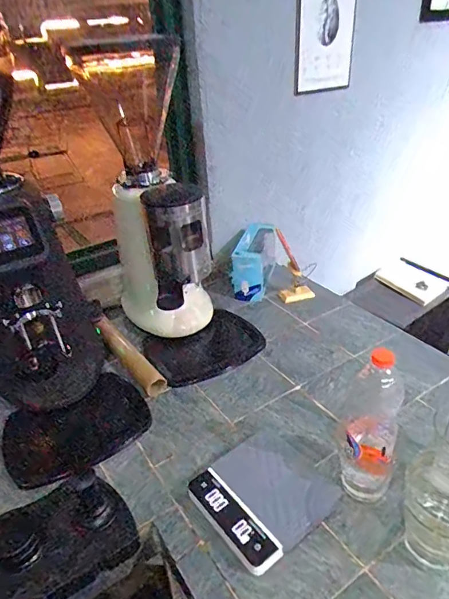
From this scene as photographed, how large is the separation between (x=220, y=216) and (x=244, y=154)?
185mm

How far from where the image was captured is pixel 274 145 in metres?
1.29

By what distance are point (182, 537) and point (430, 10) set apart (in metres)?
1.65

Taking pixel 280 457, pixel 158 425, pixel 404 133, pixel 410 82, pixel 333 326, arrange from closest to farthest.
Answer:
pixel 280 457 → pixel 158 425 → pixel 333 326 → pixel 410 82 → pixel 404 133

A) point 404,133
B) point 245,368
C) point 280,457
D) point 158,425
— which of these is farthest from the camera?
point 404,133

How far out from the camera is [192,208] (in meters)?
0.84

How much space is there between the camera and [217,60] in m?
1.07

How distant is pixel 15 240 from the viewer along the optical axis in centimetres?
67.7

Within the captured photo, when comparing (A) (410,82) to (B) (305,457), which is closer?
(B) (305,457)

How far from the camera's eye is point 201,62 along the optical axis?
3.453 ft

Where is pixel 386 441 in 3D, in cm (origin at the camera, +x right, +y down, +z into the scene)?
(22.1, 19.4, 60.7)

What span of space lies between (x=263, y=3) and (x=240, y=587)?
47.11 inches

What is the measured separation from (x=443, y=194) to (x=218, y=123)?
4.994ft

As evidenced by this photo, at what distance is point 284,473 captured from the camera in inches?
25.97

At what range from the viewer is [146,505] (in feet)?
2.17

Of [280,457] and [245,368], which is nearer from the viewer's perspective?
[280,457]

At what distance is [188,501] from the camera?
0.65 m

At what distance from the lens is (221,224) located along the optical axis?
4.312 ft

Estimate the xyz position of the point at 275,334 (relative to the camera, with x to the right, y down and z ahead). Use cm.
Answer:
(11.6, 8.1, 101.9)

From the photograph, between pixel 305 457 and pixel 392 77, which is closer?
pixel 305 457

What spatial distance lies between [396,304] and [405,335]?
0.63m

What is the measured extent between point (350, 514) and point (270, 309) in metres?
0.57

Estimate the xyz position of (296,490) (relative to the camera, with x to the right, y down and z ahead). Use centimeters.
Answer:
(10.3, 27.3, 63.6)
